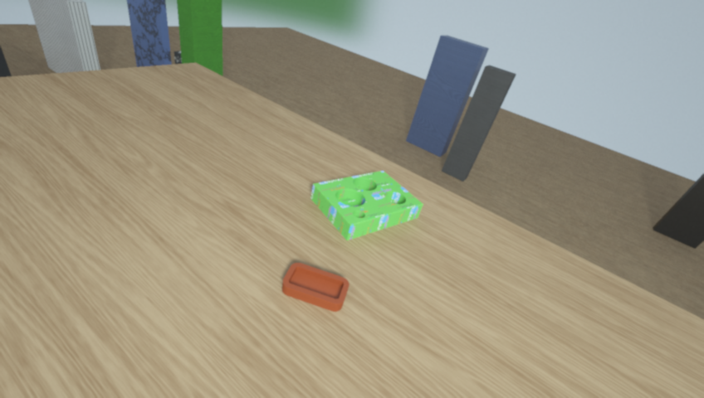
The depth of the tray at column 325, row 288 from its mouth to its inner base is 0.008 m.
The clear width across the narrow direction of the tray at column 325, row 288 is 0.029 m.
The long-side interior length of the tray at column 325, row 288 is 0.064 m.
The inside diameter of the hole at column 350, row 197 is 0.050 m.
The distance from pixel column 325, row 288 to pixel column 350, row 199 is 0.198 m.
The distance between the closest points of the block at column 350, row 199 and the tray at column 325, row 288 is 0.086 m.
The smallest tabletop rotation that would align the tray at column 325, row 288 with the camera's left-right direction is 14 deg.
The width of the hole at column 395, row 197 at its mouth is 0.039 m.
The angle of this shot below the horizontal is 34 deg.
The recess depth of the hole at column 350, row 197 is 0.019 m.
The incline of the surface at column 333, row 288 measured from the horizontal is 1 deg.
